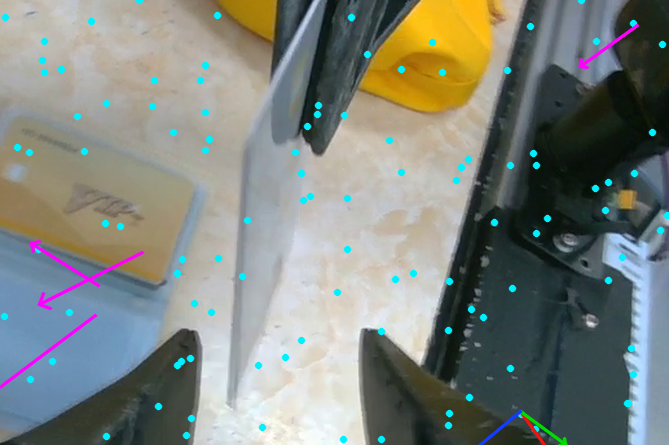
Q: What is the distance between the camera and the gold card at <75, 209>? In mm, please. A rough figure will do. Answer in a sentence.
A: I'd estimate 244 mm.
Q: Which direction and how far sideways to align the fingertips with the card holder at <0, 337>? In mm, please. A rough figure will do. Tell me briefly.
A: Approximately 106 mm to the left.
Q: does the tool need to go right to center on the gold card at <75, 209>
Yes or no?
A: No
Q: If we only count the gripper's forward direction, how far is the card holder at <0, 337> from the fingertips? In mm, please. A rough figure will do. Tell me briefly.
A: Estimated 37 mm.
